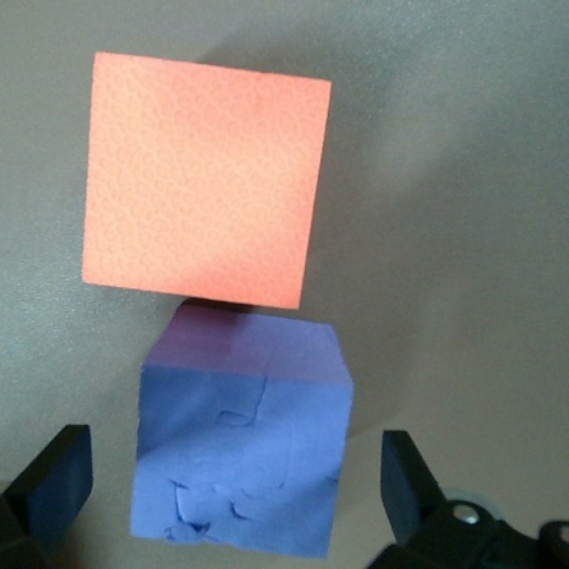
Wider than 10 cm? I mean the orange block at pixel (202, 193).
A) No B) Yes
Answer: A
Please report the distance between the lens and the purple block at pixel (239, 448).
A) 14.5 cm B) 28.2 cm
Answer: A
